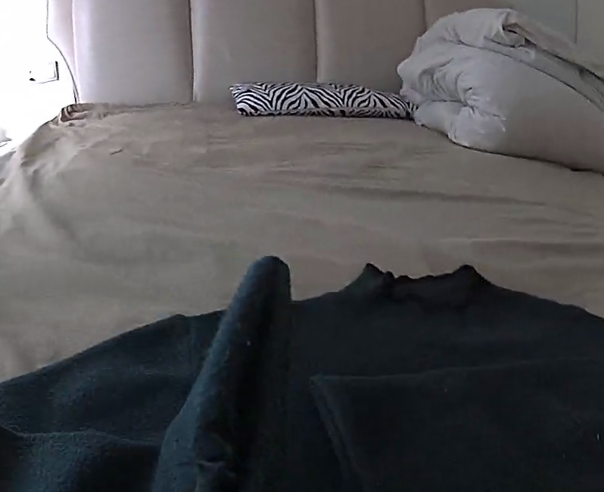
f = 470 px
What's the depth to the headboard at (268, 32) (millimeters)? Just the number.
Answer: 1623
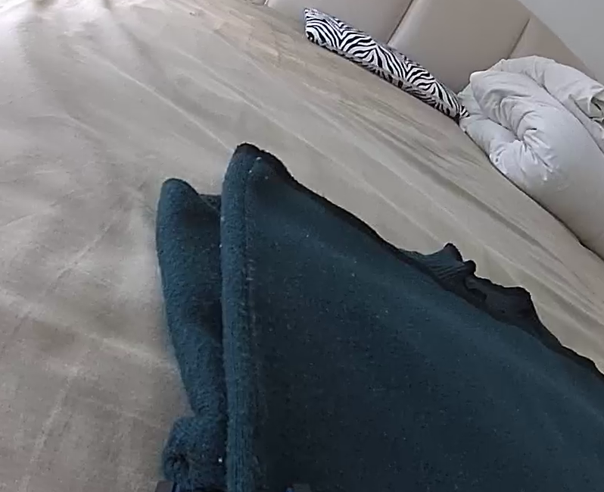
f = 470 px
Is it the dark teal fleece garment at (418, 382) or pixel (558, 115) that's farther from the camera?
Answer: pixel (558, 115)
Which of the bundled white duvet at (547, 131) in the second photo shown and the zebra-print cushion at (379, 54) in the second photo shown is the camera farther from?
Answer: zebra-print cushion
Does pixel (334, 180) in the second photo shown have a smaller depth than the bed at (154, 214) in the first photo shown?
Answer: yes
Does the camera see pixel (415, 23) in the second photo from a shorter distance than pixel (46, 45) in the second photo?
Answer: no
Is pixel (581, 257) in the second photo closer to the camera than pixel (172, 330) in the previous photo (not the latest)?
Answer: no
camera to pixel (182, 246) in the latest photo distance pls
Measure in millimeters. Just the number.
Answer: 193
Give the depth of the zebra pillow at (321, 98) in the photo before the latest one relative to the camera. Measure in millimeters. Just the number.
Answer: 1490
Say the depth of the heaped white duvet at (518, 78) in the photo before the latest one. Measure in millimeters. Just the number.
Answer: 1071
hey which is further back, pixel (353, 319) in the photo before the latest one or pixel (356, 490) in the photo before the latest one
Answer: pixel (353, 319) in the photo before the latest one
